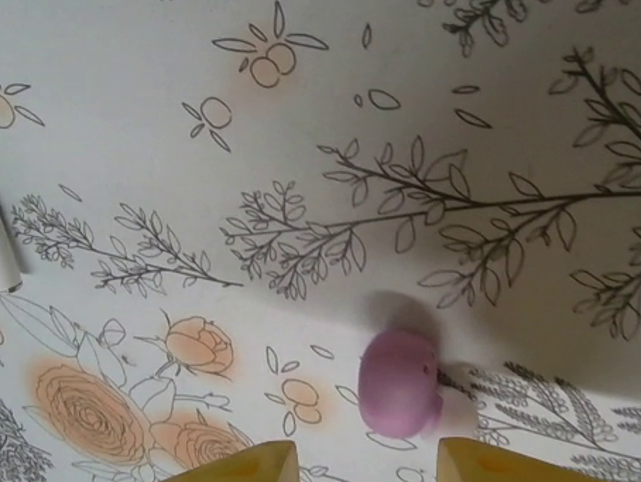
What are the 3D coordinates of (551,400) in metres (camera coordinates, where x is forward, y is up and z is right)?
(0.101, -0.030, 0.044)

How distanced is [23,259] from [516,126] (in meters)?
0.120

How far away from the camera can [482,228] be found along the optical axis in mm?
90

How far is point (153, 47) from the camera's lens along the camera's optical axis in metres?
0.097

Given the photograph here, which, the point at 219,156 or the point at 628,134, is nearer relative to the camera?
the point at 628,134

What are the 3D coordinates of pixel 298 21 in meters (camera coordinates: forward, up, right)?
(0.086, 0.034, -0.003)

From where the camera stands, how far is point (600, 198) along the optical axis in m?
0.080

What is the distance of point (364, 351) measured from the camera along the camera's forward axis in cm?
11.0

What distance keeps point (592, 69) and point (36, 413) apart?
17.8 centimetres

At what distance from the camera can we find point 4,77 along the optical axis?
0.372ft

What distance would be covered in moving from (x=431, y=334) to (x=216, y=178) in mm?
50

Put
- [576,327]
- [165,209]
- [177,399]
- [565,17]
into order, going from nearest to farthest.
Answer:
[565,17] < [576,327] < [165,209] < [177,399]

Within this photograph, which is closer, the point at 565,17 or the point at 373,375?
the point at 565,17

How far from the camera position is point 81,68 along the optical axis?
105mm

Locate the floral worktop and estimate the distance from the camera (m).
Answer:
(541, 85), 0.076 m

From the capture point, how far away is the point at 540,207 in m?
0.085

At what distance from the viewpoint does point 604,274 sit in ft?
0.281

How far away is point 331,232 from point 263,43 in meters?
0.034
